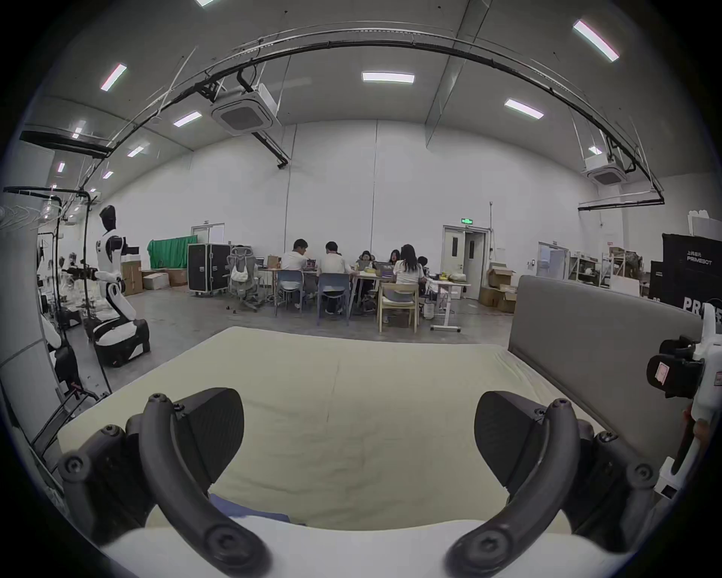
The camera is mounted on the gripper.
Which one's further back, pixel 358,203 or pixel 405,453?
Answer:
Pixel 358,203.
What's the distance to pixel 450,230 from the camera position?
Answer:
~5.83 metres.
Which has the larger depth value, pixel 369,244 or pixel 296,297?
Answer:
Pixel 369,244.
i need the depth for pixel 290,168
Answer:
~5.73 metres.
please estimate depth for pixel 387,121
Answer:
~5.35 metres.
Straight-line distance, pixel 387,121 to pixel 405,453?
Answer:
~7.59 metres.
